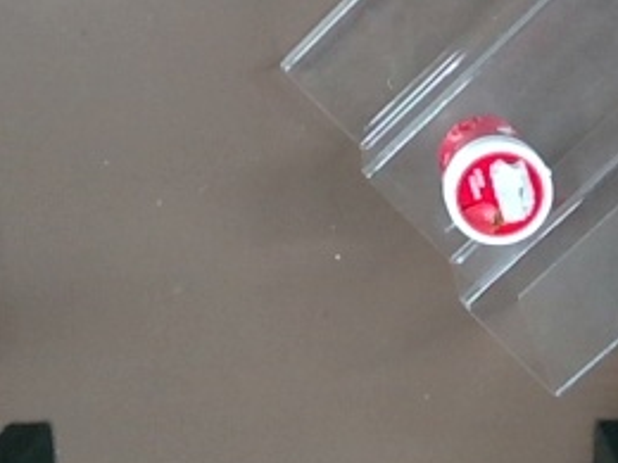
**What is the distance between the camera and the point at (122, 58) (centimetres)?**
61.3 cm

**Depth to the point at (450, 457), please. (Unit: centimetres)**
67.1 cm

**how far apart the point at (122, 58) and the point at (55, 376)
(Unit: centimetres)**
22.8 cm

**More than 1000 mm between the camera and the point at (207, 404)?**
No

